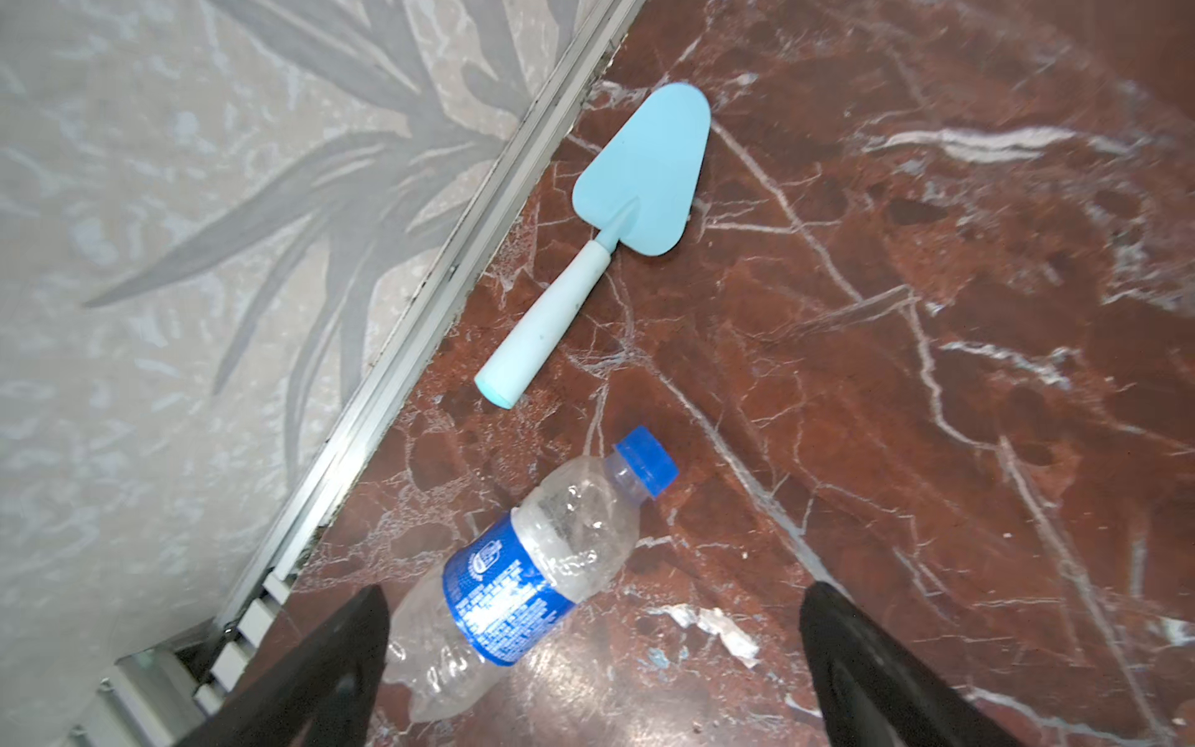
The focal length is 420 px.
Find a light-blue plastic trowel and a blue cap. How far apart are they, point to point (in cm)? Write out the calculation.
Light-blue plastic trowel: at (632, 193), depth ≈ 24.9 cm
Blue cap: at (641, 449), depth ≈ 19.8 cm
Gap in the image plane ≈ 13.3 cm
Depth gap = 24.9 - 19.8 = 5.1 cm
Straight-line distance = sqrt(gap in the image plane^2 + depth gap^2) = sqrt(13.3^2 + 5.1^2) = 14.2 cm
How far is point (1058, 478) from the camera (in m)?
0.194
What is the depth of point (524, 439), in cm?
24.6
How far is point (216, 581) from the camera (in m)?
0.305
